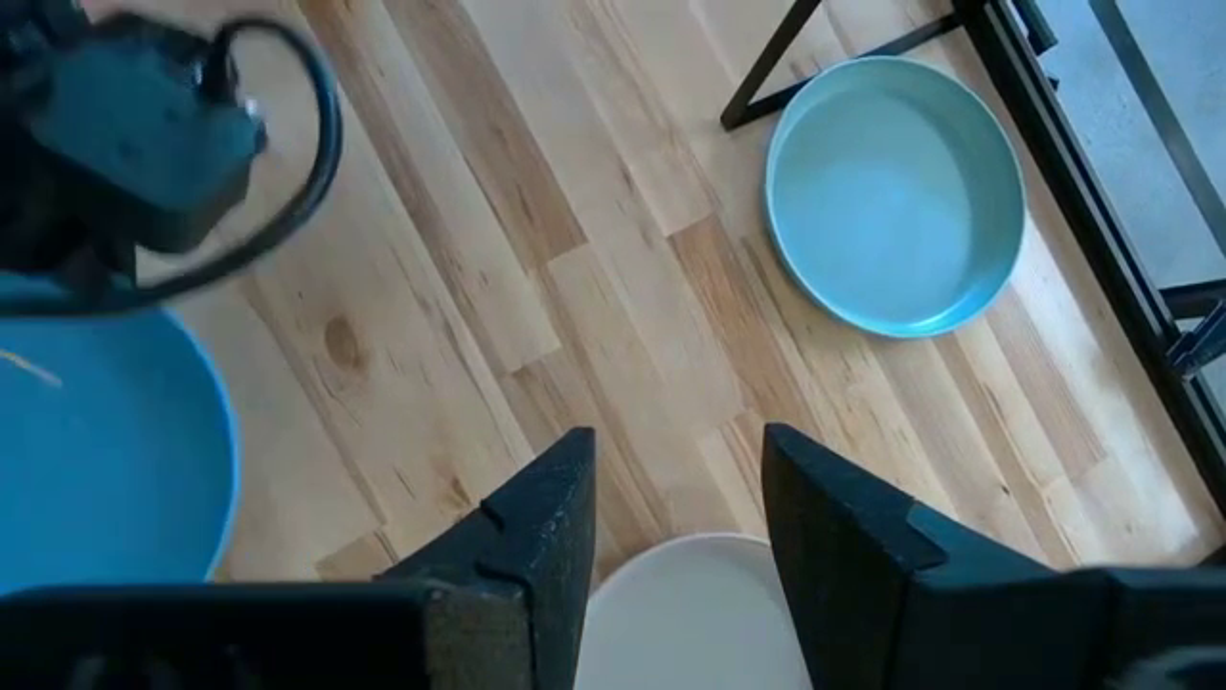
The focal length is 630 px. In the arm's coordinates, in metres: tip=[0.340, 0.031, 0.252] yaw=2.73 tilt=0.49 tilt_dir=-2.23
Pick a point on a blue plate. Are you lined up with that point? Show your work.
Blue plate: pixel (895, 198)
Where the gripper would land: (583, 428)
Gap right in the image ≈ 0.208 m
Gap up in the image ≈ 0.155 m
Image right, in the arm's axes = (cos(yaw), sin(yaw)) = (cos(2.73), sin(2.73)) = (-0.916, 0.400)
Image up, in the arm's axes = (-sin(yaw), cos(yaw)) = (-0.400, -0.916)
Move = gap right · image right + gap up · image up = 0.208 · (-0.916, 0.400) + 0.155 · (-0.400, -0.916) = (-0.253, -0.059) m
New position = tip + move = (0.340, 0.031) + (-0.253, -0.059) = (0.087, -0.028) m
Distance to move = √((-0.253)² + (-0.059)²) = 0.260 m
Lined up (within 0.02 m)? 0.260 ≥ 0.02, so no
